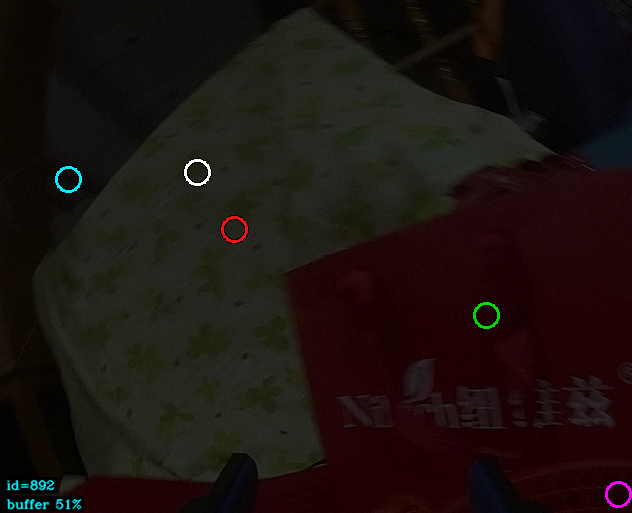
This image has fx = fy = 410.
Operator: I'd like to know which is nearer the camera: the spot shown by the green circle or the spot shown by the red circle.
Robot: the spot shown by the green circle
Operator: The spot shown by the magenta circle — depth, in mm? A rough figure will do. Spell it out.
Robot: one hundred seventy-seven millimetres
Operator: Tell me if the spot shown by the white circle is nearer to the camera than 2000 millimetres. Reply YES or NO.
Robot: YES
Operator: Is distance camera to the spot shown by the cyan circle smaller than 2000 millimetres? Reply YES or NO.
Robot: NO
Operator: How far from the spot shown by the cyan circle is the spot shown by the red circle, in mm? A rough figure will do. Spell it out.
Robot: three thousand two hundred forty-five millimetres
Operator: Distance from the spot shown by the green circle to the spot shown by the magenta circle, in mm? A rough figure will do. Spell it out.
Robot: one hundred fifty-nine millimetres
